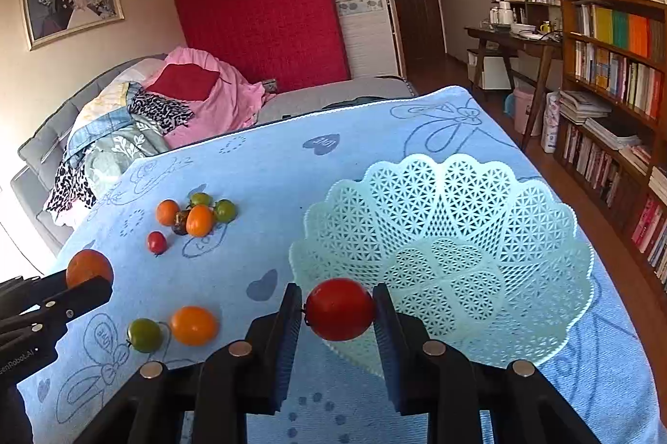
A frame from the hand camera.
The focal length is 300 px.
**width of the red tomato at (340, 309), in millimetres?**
roughly 28 millimetres

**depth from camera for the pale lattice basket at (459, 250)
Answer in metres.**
The pale lattice basket at (459, 250) sits about 0.247 metres away.

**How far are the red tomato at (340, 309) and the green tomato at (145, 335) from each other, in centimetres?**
Straight line: 22.6 centimetres.

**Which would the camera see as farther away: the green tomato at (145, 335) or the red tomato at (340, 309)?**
The farther one is the green tomato.

